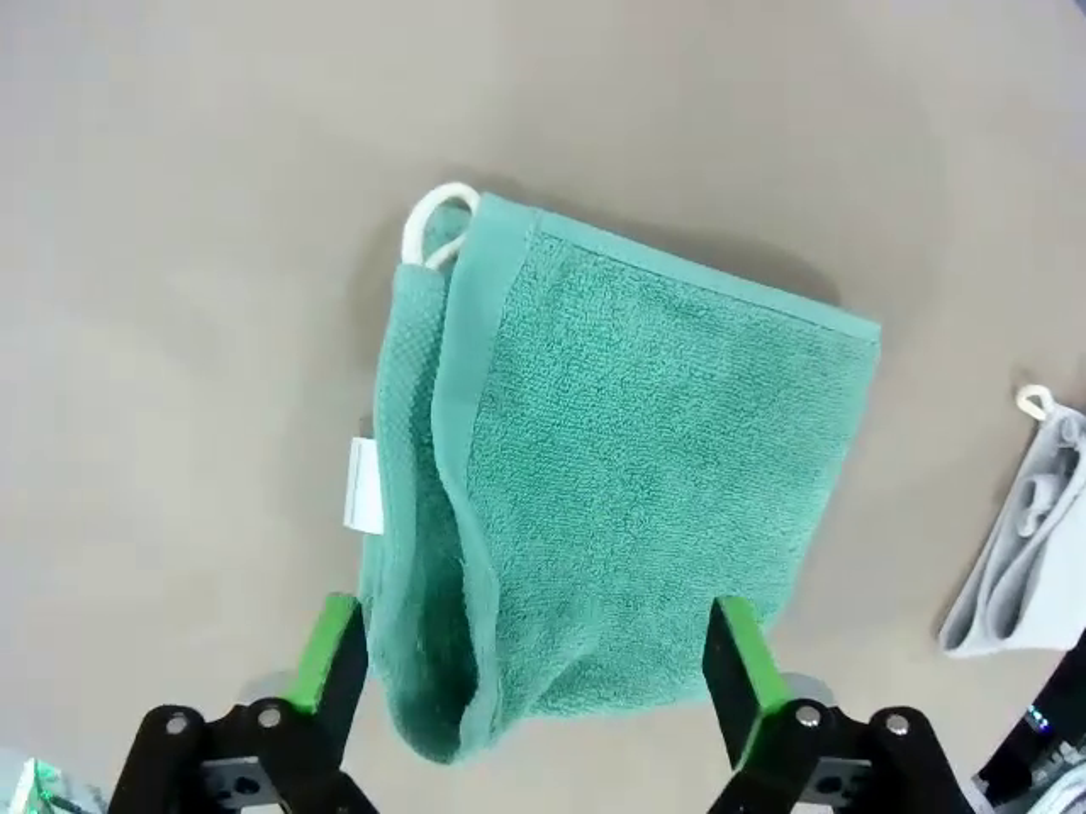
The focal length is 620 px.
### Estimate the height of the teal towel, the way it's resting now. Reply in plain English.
I'd say 6.8 centimetres.

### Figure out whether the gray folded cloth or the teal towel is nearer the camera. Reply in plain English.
Closer: the teal towel

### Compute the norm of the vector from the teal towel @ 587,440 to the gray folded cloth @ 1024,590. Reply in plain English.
I'd say 29.8 centimetres.

